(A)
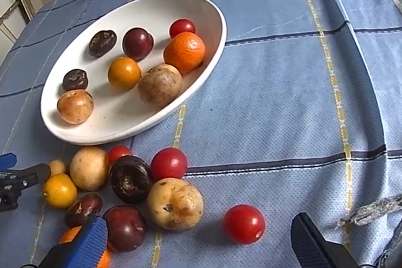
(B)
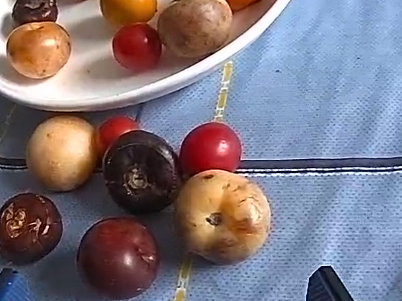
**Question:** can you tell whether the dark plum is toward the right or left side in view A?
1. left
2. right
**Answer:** 1. left

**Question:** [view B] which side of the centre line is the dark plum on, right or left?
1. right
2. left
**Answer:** 2. left

